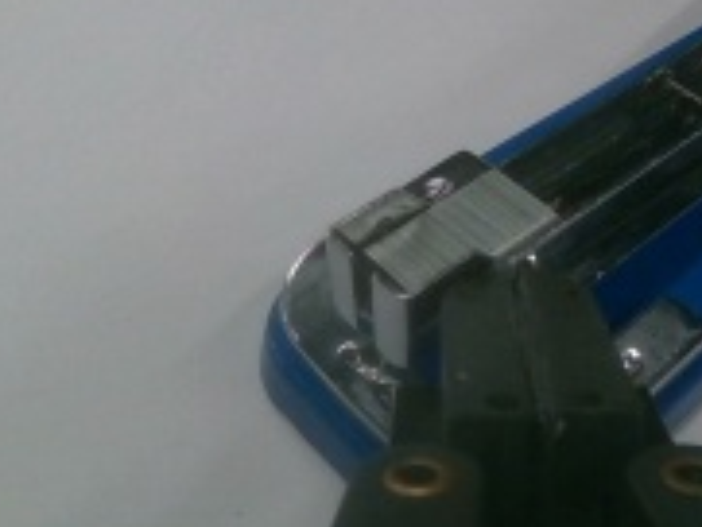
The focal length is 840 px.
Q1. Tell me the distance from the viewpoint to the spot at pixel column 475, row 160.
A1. about 11.7 centimeters

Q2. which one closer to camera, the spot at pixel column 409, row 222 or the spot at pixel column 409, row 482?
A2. the spot at pixel column 409, row 482

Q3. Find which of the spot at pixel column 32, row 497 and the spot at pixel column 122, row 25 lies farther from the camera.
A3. the spot at pixel column 122, row 25

